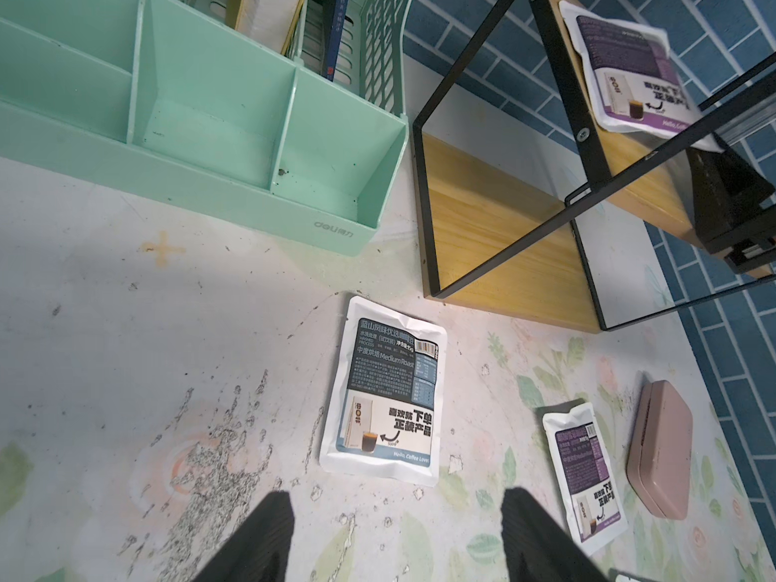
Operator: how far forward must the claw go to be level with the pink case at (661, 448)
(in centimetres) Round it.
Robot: 22
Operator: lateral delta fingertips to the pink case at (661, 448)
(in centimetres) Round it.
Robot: right: 31
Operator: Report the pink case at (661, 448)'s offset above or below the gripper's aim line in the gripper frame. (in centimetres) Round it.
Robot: down: 23
